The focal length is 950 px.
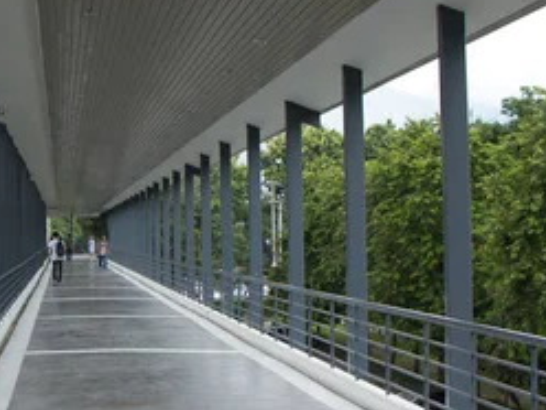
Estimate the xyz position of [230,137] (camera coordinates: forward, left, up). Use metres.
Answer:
(19.99, 0.91, 1.40)

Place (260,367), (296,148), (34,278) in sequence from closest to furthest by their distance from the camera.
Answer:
(260,367), (296,148), (34,278)

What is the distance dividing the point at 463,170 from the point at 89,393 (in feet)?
12.6

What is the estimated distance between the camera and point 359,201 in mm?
11475

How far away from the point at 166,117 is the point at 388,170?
9.44 meters

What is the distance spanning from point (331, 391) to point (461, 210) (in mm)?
2029

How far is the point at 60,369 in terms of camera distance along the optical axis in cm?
995

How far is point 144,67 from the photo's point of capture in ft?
40.9

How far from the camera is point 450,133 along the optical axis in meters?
8.78

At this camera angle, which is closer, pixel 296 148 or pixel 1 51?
pixel 1 51

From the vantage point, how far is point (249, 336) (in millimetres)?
13220

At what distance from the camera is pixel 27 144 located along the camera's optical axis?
22867mm

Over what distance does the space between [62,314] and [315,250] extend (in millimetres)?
17836

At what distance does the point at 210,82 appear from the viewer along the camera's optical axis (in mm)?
13534

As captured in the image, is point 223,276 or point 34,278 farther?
point 34,278

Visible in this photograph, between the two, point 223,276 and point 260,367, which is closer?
point 260,367

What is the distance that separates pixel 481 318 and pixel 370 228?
5068 millimetres

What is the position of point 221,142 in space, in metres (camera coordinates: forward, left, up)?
(20.96, 1.15, 1.37)

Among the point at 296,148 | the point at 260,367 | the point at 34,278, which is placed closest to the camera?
the point at 260,367

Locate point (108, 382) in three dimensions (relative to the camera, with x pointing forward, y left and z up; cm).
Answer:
(902, 157, -170)

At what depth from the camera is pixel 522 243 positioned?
17034mm

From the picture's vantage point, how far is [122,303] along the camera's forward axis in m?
20.4

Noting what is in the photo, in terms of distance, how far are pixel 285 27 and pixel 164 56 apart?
234cm
